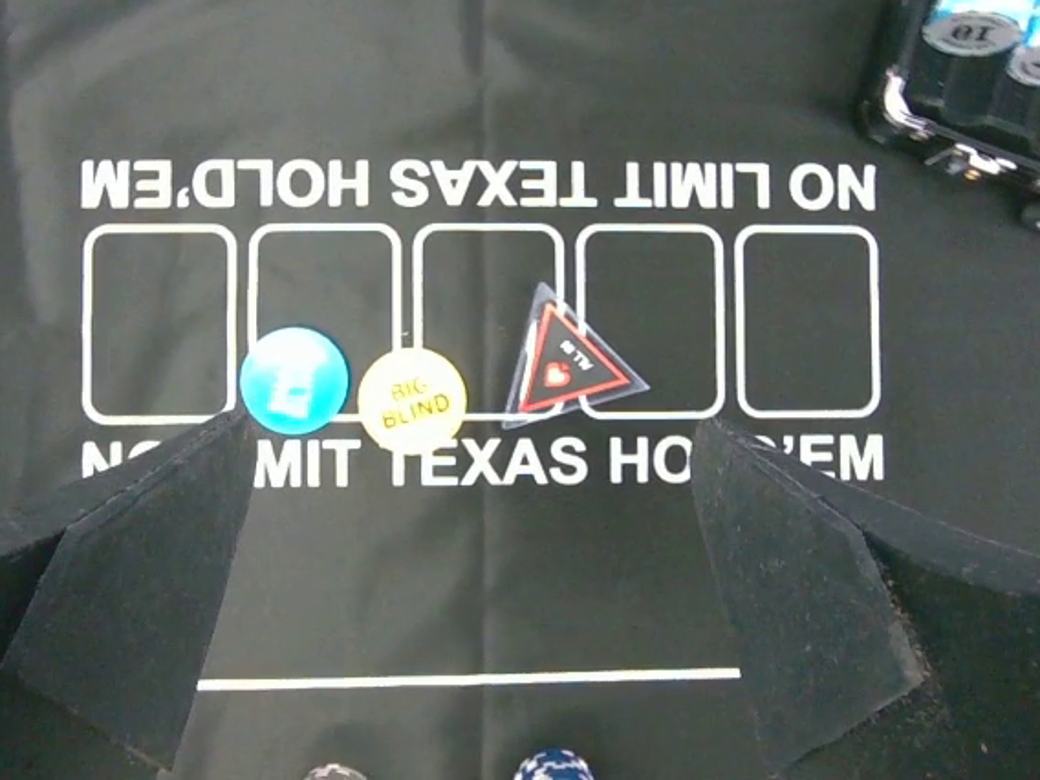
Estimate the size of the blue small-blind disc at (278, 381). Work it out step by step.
Physical size ≈ 5.1 cm
Edges: (240, 381), (348, 381)
Size in pixels = 348 - 240 = 108 px
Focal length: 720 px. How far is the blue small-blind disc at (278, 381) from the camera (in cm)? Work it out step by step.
Distance = focal length · physical size / size in pixels = 720 · 5.1 / 108 = 34.0 cm
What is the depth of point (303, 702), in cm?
33.9
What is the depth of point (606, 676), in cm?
34.6
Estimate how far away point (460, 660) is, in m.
0.34
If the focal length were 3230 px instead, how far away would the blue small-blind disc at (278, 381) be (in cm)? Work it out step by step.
Distance = focal length · physical size / size in pixels = 3230 · 5.1 / 108 = 152.5 cm
